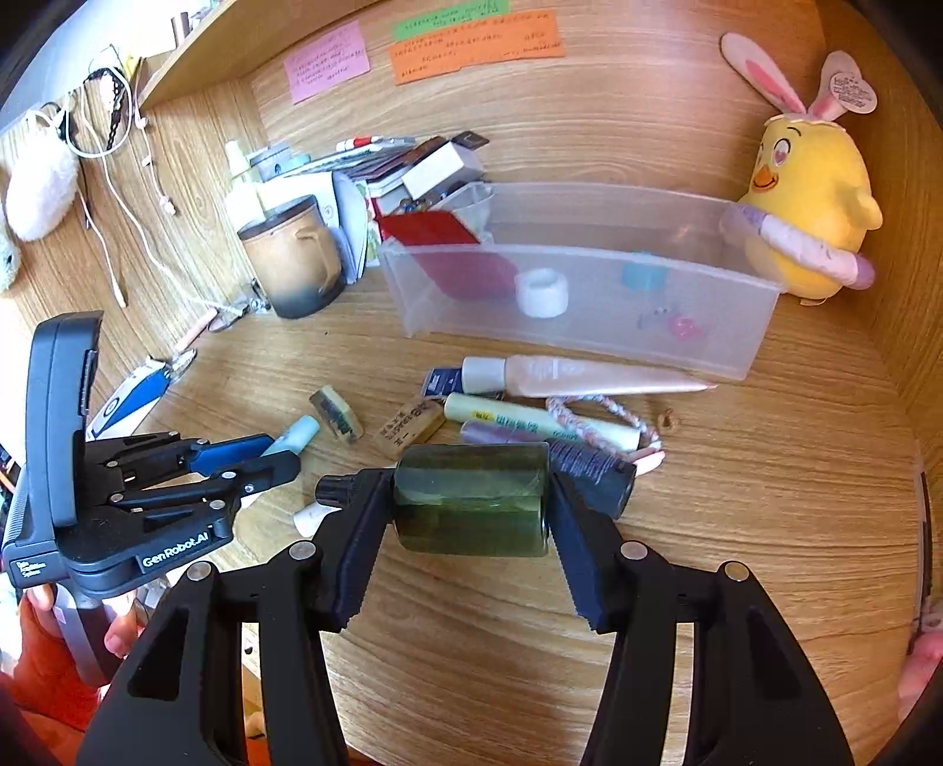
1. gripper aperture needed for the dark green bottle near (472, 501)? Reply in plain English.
I'd say 46mm.
